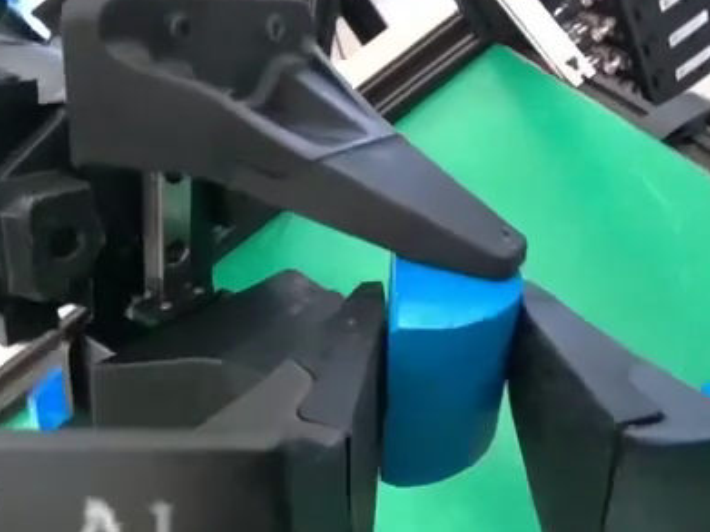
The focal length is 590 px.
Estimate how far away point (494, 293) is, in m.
0.094
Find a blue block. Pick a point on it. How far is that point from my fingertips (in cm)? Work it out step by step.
Where the fingertips would meet: at (440, 319), depth ≈ 11.0 cm
Blue block: at (440, 362), depth ≈ 8.8 cm
Ahead = object depth − fingertip depth = 8.8 − 11.0 = -2.2 cm
Right of the fingertips ≈ -0.2 cm
Down from the fingertips ≈ 0.3 cm
Distance = √(ahead² + right² + down²) = √((-2.2)² + (-0.2)² + 0.3²) = 2.2 cm
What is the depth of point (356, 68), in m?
0.554
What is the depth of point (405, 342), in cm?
8.6
